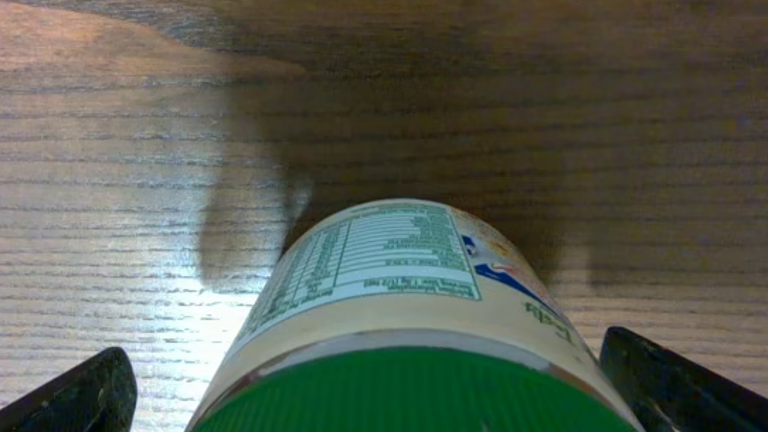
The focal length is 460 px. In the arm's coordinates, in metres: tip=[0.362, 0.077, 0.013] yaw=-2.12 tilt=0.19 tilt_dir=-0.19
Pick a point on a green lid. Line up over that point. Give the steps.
Green lid: at (407, 405)
Going straight down, the gripper lands at: (360, 322)
Offset right in the picture ~ 0.009 m
Offset up in the picture ~ 0.023 m (measured parallel to the ground, though from here the point appears below the landing spot)
Picture right, in the arm's axes = (cos(yaw), sin(yaw)) = (cos(-2.12), sin(-2.12)) = (-0.522, -0.853)
Picture up, in the arm's axes = (-sin(yaw), cos(yaw)) = (0.853, -0.522)
Move = offset right * picture right + offset up * picture up = 0.009 * (-0.522, -0.853) + 0.023 * (0.853, -0.522) = (0.015, -0.020) m
Goal = tip + move = (0.362, 0.077) + (0.015, -0.020) = (0.377, 0.057) m
Length of the move = sqrt(0.015**2 + (-0.020)**2) = 0.025 m
Lined up to begin with (within 0.02 m)? 0.025 >= 0.02, so no
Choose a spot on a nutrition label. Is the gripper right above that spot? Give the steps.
Nutrition label: at (388, 249)
Going straight down, the gripper lands at: (360, 322)
Offset right in the picture ~ 0.006 m
Offset up in the picture ~ 0.030 m
Picture right, in the arm's axes = (cos(yaw), sin(yaw)) = (cos(-2.12), sin(-2.12)) = (-0.522, -0.853)
Picture up, in the arm's axes = (-sin(yaw), cos(yaw)) = (0.853, -0.522)
Move = offset right * picture right + offset up * picture up = 0.006 * (-0.522, -0.853) + 0.030 * (0.853, -0.522) = (0.022, -0.021) m
Goal = tip + move = (0.362, 0.077) + (0.022, -0.021) = (0.384, 0.056) m
Length of the move = sqrt(0.022**2 + (-0.021)**2) = 0.030 m
Lined up (within 0.02 m)? 0.030 >= 0.02, so no
